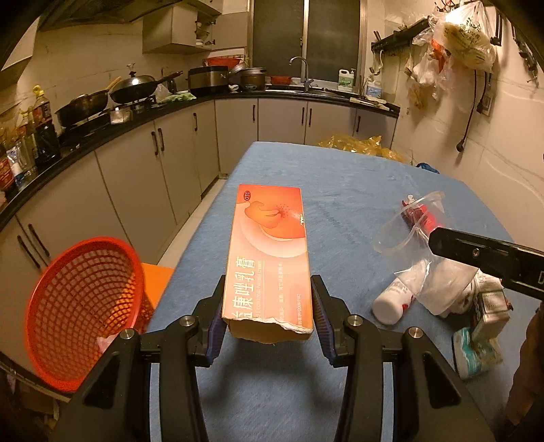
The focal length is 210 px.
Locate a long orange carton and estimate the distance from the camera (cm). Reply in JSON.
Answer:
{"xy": [269, 258], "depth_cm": 11.3}

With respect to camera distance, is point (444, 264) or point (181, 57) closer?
point (444, 264)

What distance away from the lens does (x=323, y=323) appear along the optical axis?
0.083 m

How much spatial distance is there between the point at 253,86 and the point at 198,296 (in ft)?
5.976

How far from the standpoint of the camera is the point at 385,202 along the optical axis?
1.019 feet

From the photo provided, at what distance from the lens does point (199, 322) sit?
0.078 meters

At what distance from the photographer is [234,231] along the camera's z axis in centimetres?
12.2

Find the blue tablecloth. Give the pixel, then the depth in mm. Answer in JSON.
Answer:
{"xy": [340, 190], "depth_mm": 326}

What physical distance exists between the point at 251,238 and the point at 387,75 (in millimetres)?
1940

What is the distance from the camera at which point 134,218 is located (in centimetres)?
82.0

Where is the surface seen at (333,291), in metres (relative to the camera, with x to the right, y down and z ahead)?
(0.059, 0.061, 0.181)

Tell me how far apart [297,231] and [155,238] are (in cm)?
109.3

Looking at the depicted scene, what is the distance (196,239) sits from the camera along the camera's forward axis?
22.6 cm

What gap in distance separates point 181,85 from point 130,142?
1.176 m

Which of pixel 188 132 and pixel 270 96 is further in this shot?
pixel 270 96

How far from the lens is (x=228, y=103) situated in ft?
4.499

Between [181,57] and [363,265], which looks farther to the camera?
[181,57]

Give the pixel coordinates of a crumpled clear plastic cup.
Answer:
(408, 224)

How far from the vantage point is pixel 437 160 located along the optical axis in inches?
30.00

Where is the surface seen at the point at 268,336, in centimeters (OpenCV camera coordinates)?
(-0.1, 5.8, 9.9)
